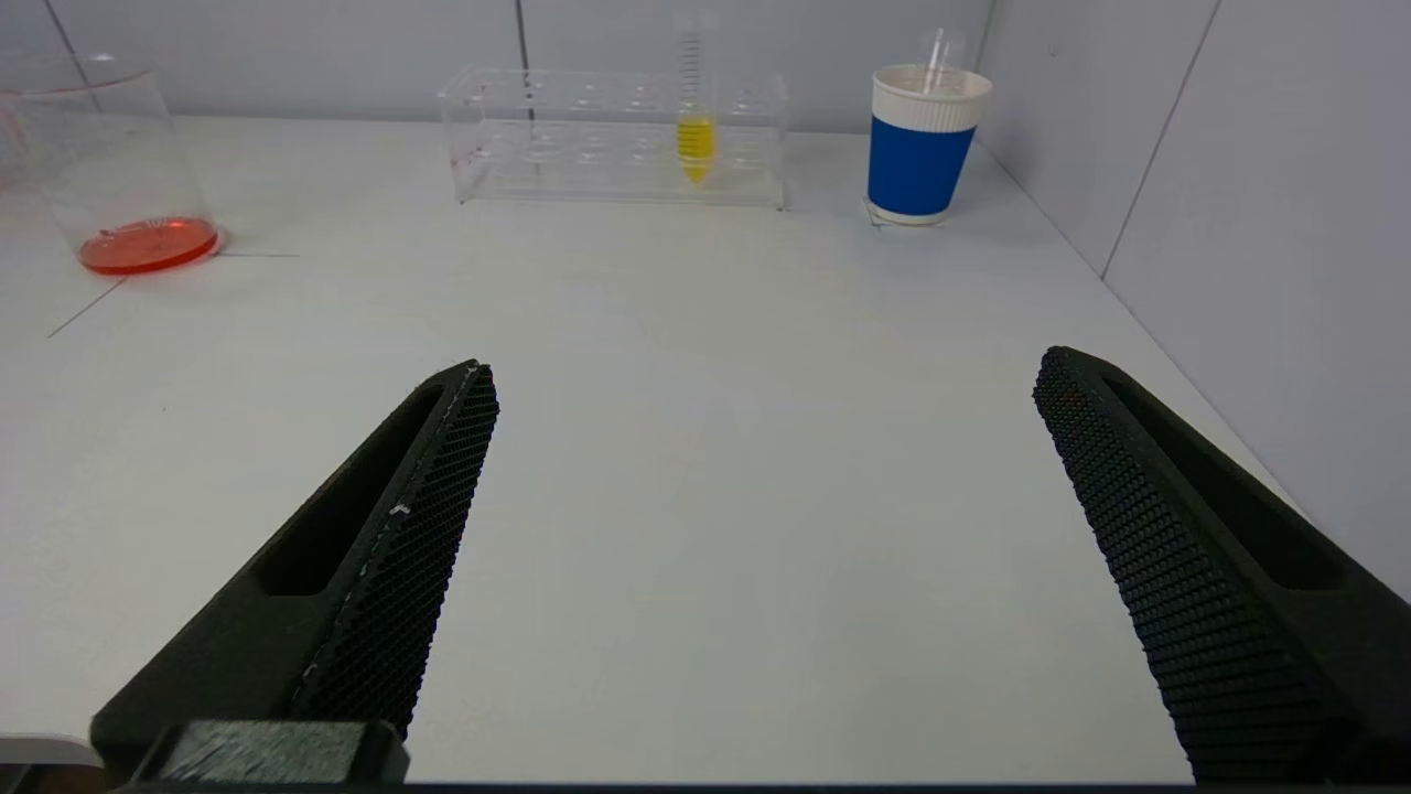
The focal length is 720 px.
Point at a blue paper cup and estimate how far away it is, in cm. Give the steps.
Pixel: (923, 122)
Opposite edges: (924, 224), (932, 92)
Size in pixels = √((932 - 924)² + (224 - 92)²) = 132 px
True size ≈ 9.0 cm
Depth = focal length × true size / size in pixels = 720 × 9.0 / 132 = 49.1 cm
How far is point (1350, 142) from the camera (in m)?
0.276
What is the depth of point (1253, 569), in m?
0.077
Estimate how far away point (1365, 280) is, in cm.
26.9
